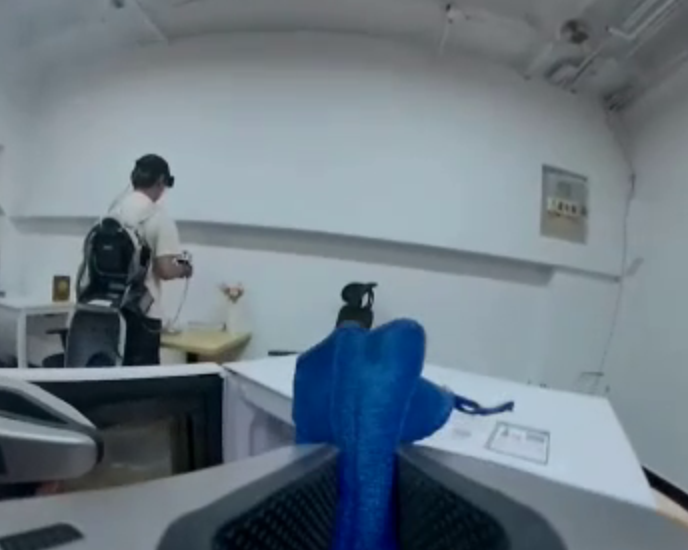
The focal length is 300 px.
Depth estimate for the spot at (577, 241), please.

The spot at (577, 241) sits about 195.9 centimeters away.

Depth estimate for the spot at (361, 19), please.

The spot at (361, 19) sits about 192.0 centimeters away.

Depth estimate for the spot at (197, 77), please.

The spot at (197, 77) sits about 210.1 centimeters away.

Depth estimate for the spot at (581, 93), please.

The spot at (581, 93) sits about 198.5 centimeters away.

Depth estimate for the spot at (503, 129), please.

The spot at (503, 129) sits about 200.6 centimeters away.

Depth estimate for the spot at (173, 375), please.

The spot at (173, 375) sits about 29.2 centimeters away.

